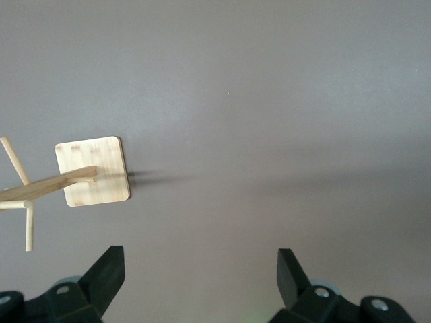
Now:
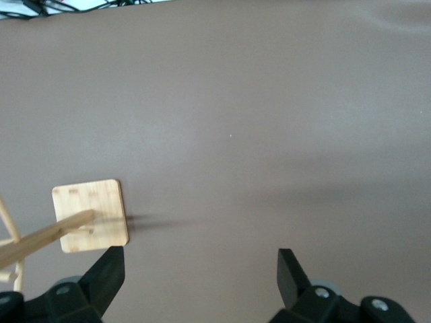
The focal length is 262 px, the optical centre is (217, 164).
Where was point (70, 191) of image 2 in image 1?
[72, 148]
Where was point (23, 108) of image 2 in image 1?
[22, 64]
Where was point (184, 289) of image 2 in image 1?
[183, 241]
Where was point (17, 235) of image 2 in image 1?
[27, 178]
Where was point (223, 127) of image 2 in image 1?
[221, 85]
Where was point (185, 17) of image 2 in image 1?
out of view
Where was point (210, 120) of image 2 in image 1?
[209, 78]
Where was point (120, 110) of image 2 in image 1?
[120, 67]
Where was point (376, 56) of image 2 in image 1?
[376, 13]
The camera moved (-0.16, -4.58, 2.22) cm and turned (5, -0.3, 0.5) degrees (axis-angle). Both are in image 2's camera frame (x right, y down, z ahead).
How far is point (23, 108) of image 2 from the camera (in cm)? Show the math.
In image 1: (22, 64)
Lens distortion: small
Without the rotation = (22, 64) rotated by (-5, 0.3, -0.5) degrees = (29, 91)
Shift in y = 91 - 108 = -17 px
Pixels from centre = 91 - 164 = -73 px
Depth = (focal length · move down - pixels from centre · move ahead) / shift = (262 · (-4.58) - (-73) · 2.22) / (-17) = (-1199.96 - (-162.06)) / (-17) = -1037.9 / (-17) = 61.1 cm
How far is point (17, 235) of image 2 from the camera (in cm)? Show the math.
In image 1: (27, 178)
Lens distortion: small
Without the rotation = (27, 178) rotated by (-5, 0.3, -0.5) degrees = (28, 203)
Shift in y = 203 - 235 = -32 px
Pixels from centre = 203 - 164 = 39 px
Depth = (focal length · move down - pixels from centre · move ahead) / shift = (262 · (-4.58) - 39 · 2.22) / (-32) = (-1199.96 - 86.58) / (-32) = -1286.54 / (-32) = 40.2 cm
